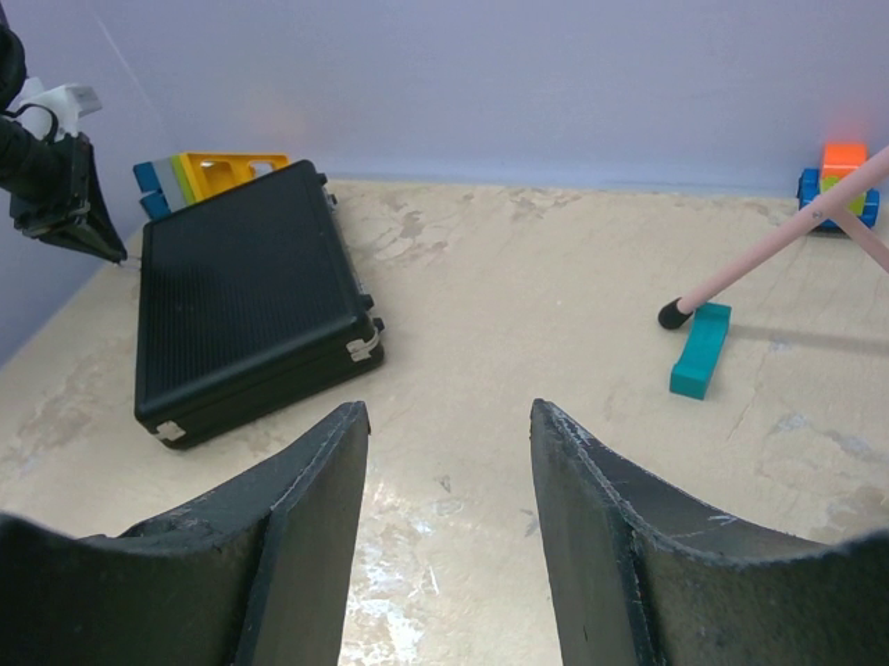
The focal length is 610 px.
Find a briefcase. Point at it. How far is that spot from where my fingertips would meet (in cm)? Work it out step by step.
Where the fingertips would meet: pixel (442, 448), depth ≈ 14.8 cm
Briefcase: pixel (246, 299), depth ≈ 54.4 cm
Forward = object depth - fingertip depth = 54.4 - 14.8 = 39.6 cm
Right of the fingertips ≈ -18.2 cm
Down from the fingertips ≈ -6.5 cm
Total distance = √(forward² + right² + down²) = √(39.6² + (-18.2)² + (-6.5)²) = 44.1 cm
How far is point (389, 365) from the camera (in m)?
0.534
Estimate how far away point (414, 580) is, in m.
0.403
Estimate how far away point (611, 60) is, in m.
0.560
